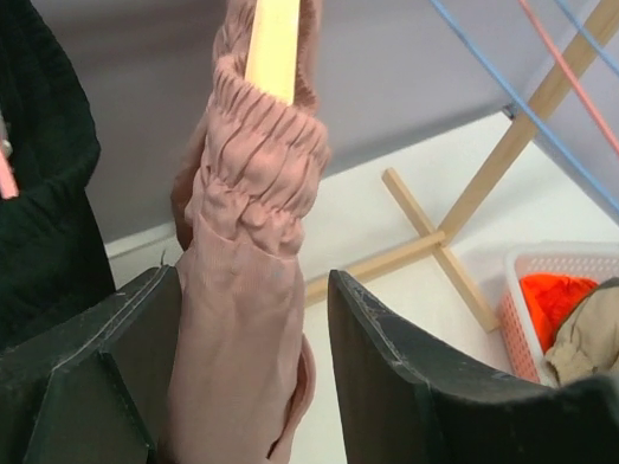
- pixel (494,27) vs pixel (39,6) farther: Pixel (494,27)
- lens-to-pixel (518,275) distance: 671 mm
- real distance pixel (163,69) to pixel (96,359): 457 mm
